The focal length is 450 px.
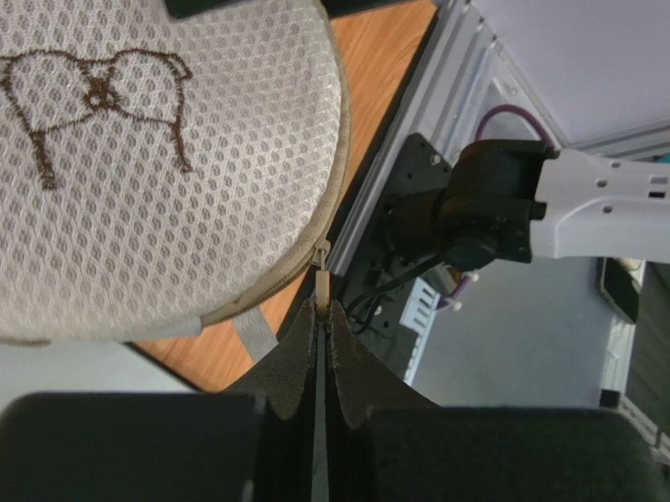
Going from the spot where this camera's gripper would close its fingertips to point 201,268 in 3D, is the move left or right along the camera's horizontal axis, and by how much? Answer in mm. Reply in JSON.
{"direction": "left", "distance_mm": 33}

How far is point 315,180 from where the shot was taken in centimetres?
13.8

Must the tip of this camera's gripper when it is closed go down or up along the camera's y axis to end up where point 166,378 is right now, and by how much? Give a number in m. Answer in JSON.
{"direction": "down", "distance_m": 0.059}

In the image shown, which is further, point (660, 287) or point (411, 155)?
point (660, 287)

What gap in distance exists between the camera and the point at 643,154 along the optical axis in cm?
60.5

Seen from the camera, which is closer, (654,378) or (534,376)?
(534,376)

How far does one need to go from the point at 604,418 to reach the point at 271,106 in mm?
121

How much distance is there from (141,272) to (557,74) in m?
0.626

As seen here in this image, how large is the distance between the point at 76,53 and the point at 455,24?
50.5 centimetres

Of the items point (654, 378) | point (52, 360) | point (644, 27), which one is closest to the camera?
point (52, 360)

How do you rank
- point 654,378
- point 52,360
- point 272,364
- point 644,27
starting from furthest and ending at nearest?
point 654,378, point 644,27, point 52,360, point 272,364

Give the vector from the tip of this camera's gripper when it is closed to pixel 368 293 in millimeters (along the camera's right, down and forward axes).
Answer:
(34, 17, 252)

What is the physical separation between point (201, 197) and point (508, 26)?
56.8 cm

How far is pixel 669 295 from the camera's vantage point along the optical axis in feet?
10.347

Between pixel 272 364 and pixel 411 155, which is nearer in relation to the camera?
pixel 272 364

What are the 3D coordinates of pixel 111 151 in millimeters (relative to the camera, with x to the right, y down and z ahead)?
(-60, -26, 119)

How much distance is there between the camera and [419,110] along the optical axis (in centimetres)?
47.8

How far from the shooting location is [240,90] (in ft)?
0.430

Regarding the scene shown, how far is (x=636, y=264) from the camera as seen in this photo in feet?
2.503

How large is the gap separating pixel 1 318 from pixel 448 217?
0.926 ft

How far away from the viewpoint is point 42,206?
0.113 m

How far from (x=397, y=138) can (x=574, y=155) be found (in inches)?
7.12

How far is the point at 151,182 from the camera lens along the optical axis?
0.399ft

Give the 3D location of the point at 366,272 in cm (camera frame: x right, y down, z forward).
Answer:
(2.7, 1.9, 40.4)

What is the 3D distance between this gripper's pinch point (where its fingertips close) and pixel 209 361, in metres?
0.198

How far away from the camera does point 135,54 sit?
12.2 centimetres

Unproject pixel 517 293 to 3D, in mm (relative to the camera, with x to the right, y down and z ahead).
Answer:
(224, 53, 561)
